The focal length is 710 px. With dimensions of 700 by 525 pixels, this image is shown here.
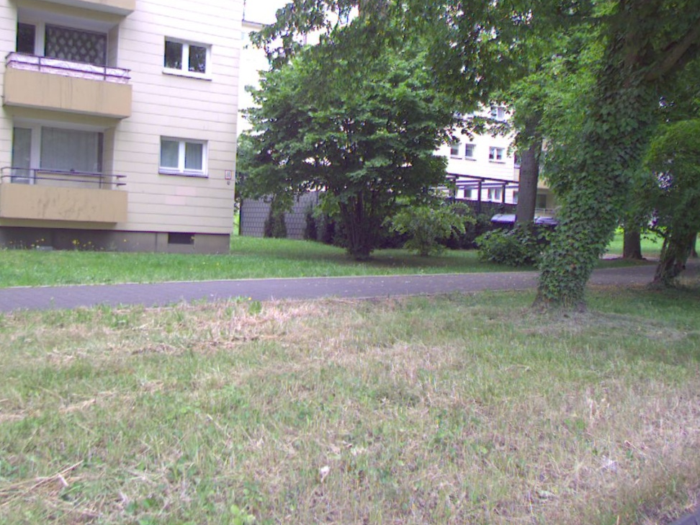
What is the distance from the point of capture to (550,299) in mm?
9593

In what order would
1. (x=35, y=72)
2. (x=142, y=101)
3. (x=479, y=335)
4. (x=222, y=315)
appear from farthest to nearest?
1. (x=142, y=101)
2. (x=35, y=72)
3. (x=222, y=315)
4. (x=479, y=335)

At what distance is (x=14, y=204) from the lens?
52.4ft

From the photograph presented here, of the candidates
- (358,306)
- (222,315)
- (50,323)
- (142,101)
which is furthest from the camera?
(142,101)

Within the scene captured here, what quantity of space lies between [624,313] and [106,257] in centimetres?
1059

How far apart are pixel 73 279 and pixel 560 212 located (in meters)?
7.12

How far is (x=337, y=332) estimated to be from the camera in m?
7.11

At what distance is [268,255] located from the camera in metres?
18.7

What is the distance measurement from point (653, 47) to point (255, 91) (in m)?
13.0

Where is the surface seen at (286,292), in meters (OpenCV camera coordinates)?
(-0.94, 0.42, 10.52)

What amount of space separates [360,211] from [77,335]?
588 inches

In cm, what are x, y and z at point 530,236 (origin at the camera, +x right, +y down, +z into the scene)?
(487, -71, 2050)

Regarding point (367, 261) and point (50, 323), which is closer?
point (50, 323)

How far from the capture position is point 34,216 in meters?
16.4

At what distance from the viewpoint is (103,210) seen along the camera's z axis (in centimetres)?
1726

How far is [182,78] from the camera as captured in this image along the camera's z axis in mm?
19069

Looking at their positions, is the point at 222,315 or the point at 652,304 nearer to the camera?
the point at 222,315

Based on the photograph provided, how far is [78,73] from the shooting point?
16723 millimetres

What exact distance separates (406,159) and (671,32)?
12187mm

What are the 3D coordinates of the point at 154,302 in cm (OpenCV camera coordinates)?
(-246, 49, 879)

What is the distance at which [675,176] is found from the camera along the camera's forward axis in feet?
38.2

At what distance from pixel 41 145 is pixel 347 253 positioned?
29.8ft

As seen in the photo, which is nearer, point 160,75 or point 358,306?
point 358,306
